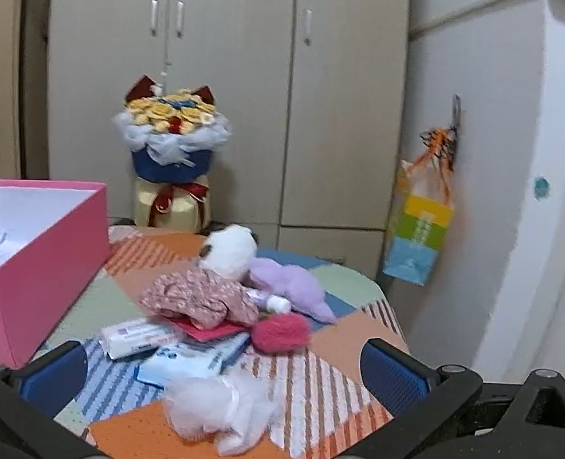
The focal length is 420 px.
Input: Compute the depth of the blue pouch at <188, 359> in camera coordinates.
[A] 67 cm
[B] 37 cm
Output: B
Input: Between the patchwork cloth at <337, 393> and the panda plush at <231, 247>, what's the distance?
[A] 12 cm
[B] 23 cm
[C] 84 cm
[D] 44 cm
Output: B
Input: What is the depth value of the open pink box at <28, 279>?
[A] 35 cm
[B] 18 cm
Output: A
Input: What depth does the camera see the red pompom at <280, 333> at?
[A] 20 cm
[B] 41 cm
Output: B
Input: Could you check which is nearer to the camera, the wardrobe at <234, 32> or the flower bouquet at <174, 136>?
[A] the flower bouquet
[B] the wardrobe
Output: A
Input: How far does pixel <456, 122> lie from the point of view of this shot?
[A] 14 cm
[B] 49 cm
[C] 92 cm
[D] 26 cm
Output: C
